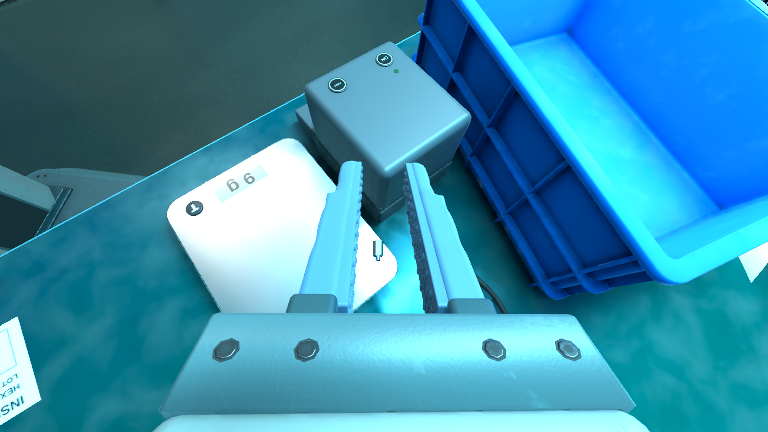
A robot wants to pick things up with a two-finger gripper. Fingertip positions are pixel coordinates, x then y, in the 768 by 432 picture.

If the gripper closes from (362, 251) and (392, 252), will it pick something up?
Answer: Yes

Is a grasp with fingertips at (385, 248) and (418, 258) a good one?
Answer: No

